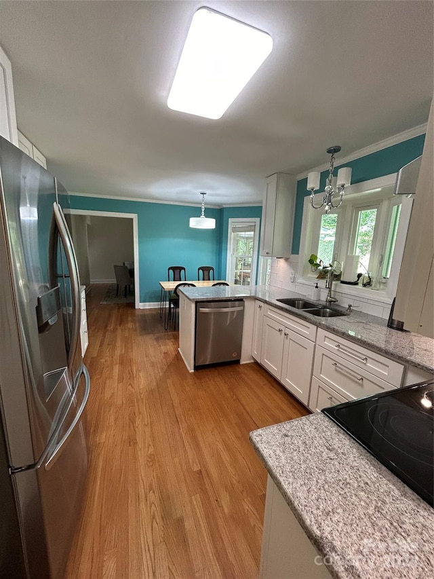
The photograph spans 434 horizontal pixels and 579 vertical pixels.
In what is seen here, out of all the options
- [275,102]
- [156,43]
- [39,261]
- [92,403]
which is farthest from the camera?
[92,403]

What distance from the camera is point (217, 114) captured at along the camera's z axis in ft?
4.85

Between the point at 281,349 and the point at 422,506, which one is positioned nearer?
the point at 422,506

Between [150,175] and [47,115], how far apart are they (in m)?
1.58

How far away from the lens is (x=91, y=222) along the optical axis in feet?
26.8

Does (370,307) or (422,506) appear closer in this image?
(422,506)

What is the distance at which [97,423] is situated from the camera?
1977mm

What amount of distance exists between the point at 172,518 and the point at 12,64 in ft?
8.69

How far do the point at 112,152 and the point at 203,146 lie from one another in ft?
3.37

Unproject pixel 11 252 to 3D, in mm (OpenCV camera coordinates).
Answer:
(-628, -112, 722)

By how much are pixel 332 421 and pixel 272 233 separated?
2693 mm

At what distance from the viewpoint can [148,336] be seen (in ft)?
12.7

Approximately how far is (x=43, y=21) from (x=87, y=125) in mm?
985

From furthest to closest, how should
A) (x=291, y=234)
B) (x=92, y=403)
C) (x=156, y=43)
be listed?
(x=291, y=234) > (x=92, y=403) > (x=156, y=43)

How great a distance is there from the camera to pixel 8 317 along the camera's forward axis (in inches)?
28.5

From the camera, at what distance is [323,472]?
0.65 metres

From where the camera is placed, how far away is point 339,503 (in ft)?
1.87

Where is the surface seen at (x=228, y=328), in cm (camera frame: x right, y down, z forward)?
(14, 48, 286)

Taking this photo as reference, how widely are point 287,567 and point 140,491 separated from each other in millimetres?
1077

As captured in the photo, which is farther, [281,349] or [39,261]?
[281,349]

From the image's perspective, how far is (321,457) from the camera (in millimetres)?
690

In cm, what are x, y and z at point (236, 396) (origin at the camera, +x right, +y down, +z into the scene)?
(20, 108, 240)

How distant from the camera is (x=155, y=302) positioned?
5.57m
